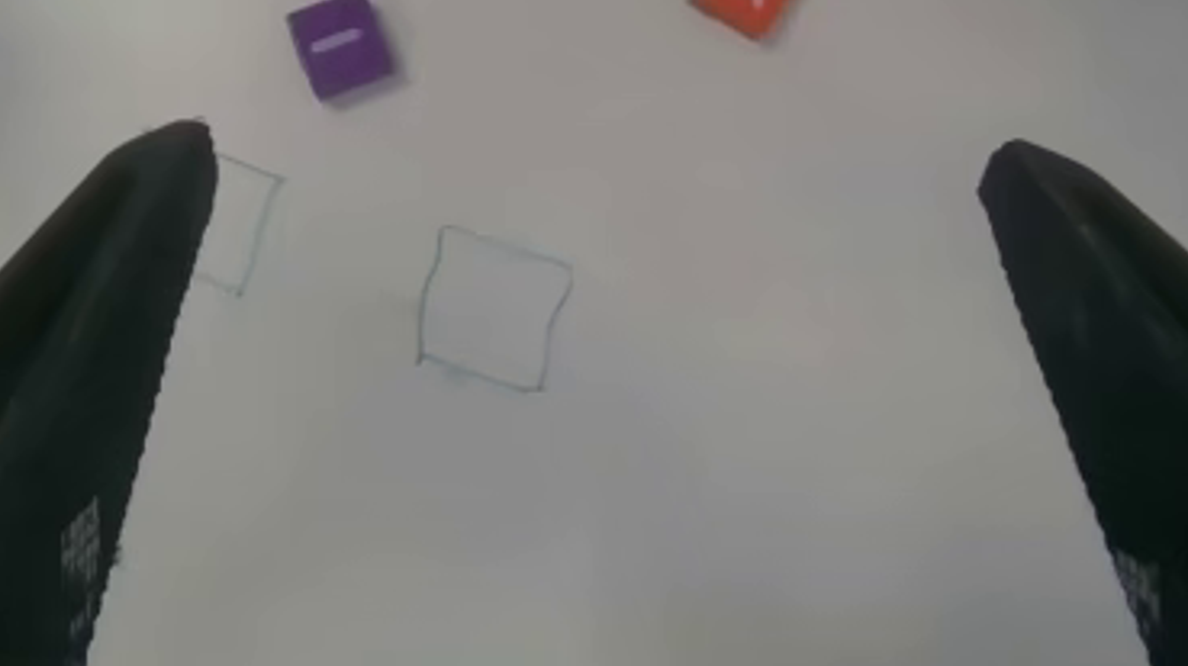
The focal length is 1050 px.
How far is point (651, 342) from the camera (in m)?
0.380
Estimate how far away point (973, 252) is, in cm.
39.1
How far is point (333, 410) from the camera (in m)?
0.370
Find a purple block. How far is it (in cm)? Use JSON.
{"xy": [336, 27], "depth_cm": 36.6}
